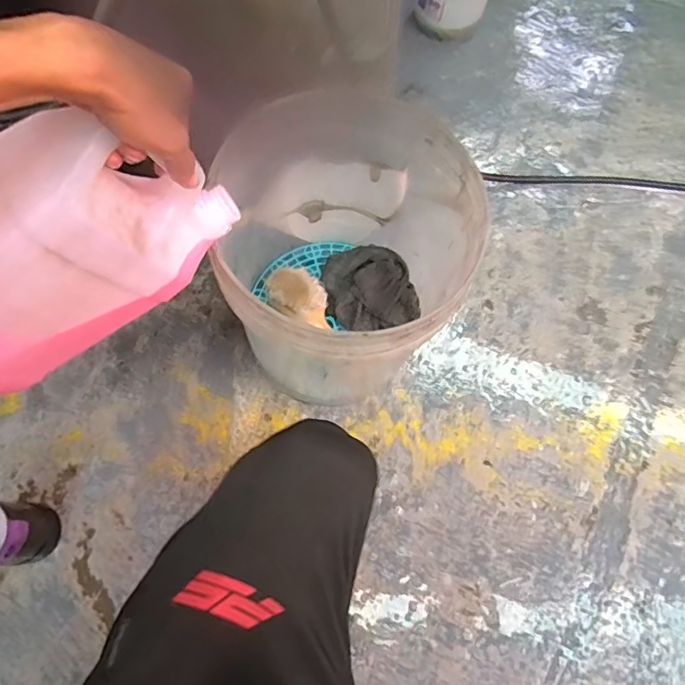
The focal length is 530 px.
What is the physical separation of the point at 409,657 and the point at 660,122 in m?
1.148

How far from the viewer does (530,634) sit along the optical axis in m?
0.767

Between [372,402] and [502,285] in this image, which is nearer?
[372,402]

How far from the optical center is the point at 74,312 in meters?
0.426

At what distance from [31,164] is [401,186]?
1.561 feet

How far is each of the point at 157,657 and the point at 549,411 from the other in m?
0.689

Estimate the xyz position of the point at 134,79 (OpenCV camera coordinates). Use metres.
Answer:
(-0.123, -0.156, 0.316)

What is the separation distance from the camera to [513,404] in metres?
0.884

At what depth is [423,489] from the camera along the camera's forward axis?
831 millimetres

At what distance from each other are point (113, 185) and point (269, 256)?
465 millimetres

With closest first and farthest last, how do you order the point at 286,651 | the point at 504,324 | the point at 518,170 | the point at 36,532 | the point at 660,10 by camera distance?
1. the point at 286,651
2. the point at 36,532
3. the point at 504,324
4. the point at 518,170
5. the point at 660,10

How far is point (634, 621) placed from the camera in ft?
2.555

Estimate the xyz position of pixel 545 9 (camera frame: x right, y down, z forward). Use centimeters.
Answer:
(46.7, -76.7, 122.7)

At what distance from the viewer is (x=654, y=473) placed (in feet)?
2.820

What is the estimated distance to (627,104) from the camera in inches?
45.25

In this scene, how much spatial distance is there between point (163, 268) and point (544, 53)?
1108 millimetres

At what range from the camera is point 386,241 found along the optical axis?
84.7 cm

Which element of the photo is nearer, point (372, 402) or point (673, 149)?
point (372, 402)

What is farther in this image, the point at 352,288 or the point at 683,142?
the point at 683,142

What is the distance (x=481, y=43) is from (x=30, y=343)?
1129 millimetres

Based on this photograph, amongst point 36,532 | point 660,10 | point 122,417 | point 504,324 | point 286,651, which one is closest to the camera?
point 286,651

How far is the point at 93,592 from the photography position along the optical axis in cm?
74.7

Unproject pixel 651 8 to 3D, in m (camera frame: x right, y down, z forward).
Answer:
(0.734, -0.791, 1.263)
